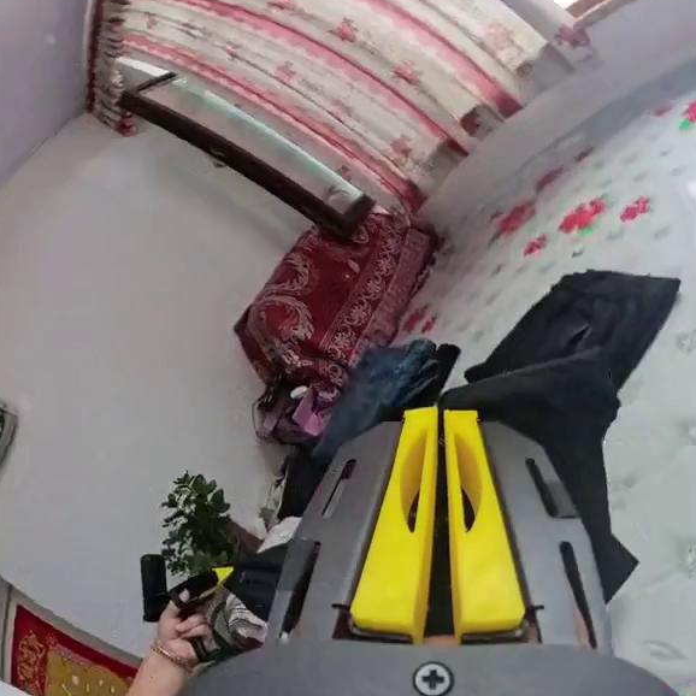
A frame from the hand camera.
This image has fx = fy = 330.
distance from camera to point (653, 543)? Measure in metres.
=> 0.23 m
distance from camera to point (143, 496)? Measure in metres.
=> 1.51 m
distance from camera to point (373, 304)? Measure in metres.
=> 1.70 m
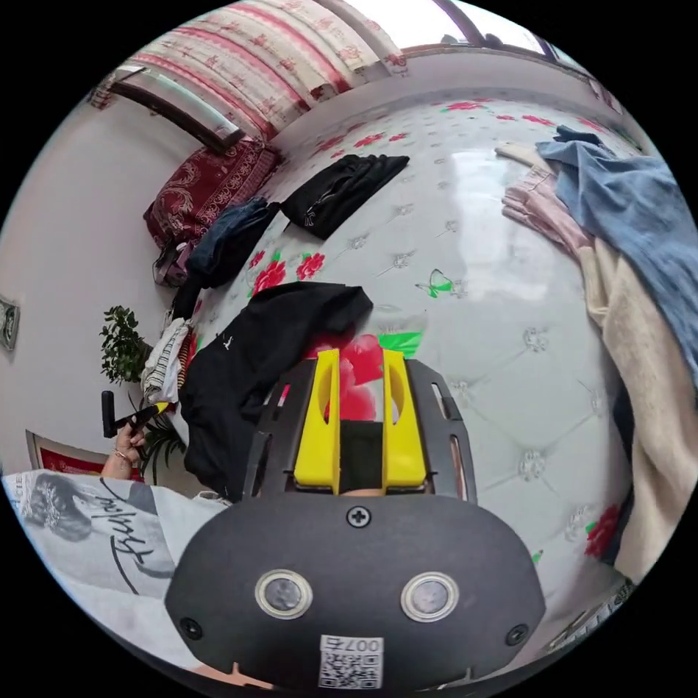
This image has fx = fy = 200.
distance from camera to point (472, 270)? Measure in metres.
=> 0.29 m
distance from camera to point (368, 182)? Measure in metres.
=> 0.48 m
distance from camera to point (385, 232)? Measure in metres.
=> 0.42 m
